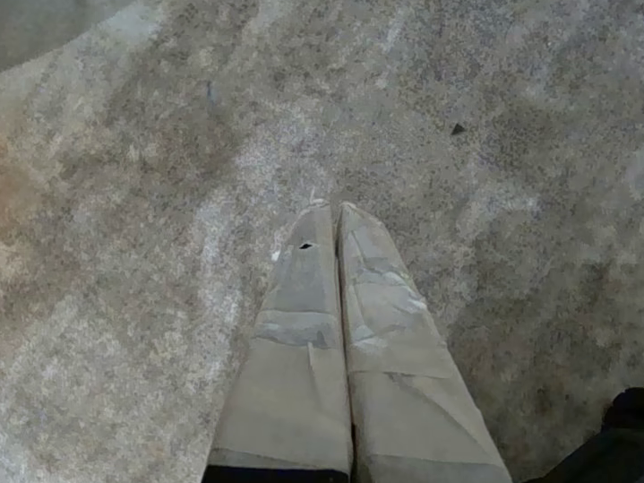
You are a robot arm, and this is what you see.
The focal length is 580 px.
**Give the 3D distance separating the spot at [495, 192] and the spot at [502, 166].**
approximately 1.1 inches

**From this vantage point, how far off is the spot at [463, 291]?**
approximately 23.2 inches

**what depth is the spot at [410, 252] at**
approximately 23.0 inches

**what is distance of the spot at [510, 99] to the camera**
approximately 23.5 inches

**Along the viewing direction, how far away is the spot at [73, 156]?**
approximately 22.4 inches

